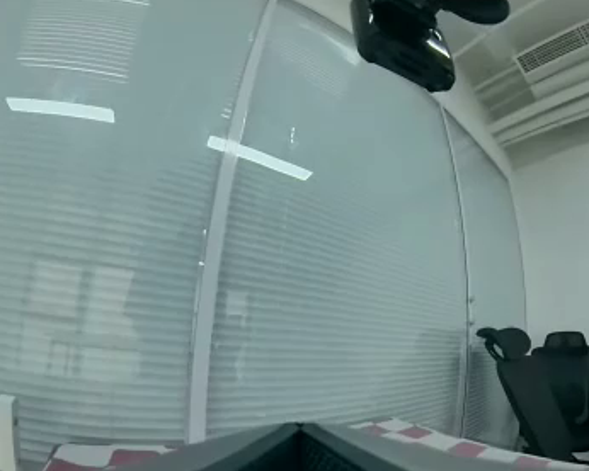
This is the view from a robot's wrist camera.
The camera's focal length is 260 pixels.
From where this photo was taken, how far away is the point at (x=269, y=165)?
65 cm
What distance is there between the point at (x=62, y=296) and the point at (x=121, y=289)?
11 cm
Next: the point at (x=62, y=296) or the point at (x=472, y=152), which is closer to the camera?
the point at (x=62, y=296)
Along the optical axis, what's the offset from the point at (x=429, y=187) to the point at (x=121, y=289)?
-60 cm
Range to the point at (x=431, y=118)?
123 cm
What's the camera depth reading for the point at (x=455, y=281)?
94 cm
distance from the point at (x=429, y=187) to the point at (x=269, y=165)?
71 cm
